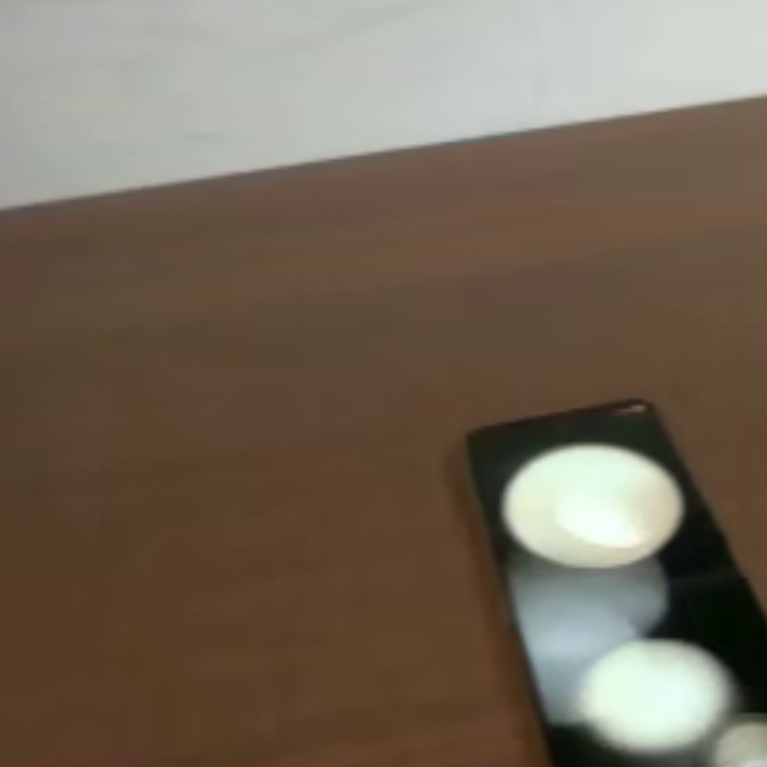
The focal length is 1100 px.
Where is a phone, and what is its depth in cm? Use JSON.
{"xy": [694, 755], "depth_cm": 27.1}
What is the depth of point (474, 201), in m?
0.564
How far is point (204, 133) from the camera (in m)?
0.609
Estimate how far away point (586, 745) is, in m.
0.277
